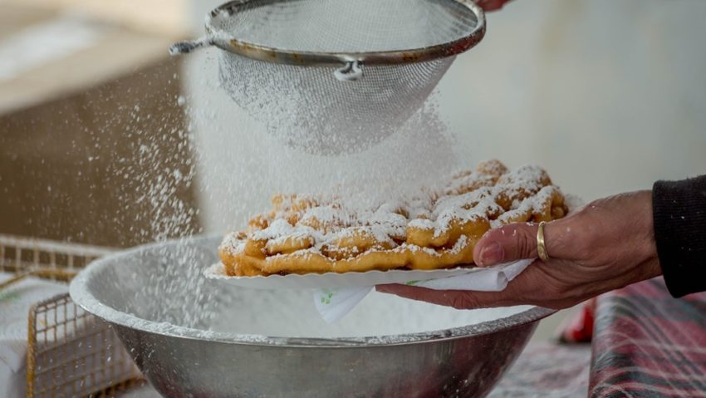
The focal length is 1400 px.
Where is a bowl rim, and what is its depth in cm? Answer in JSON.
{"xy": [242, 338], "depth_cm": 85.4}
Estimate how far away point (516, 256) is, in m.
0.90
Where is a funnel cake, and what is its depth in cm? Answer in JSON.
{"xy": [390, 225], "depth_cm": 93.6}
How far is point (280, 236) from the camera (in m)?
0.93
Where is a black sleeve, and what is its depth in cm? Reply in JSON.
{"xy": [681, 233], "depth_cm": 90.0}
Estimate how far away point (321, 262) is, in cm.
90.6
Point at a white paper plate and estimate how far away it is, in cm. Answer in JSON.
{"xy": [333, 277], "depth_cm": 91.3}
